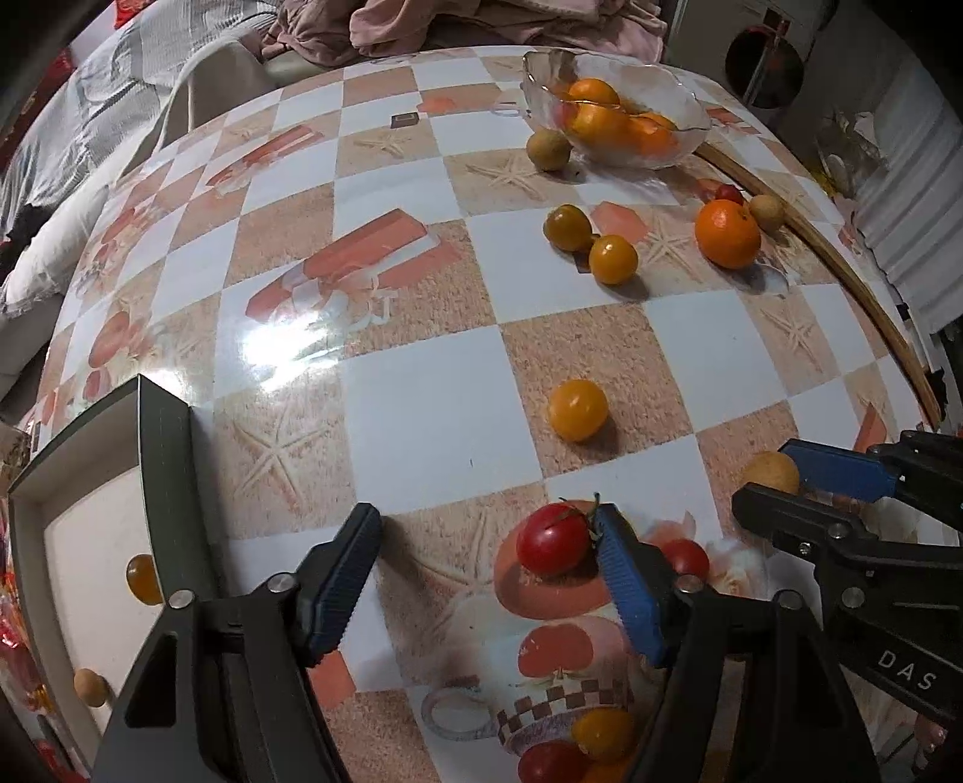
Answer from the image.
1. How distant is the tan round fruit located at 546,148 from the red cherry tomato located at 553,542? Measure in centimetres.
19 centimetres
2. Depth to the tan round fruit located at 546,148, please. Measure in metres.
0.16 metres
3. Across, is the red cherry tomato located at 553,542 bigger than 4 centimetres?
No
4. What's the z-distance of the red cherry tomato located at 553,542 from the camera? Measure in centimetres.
10 centimetres
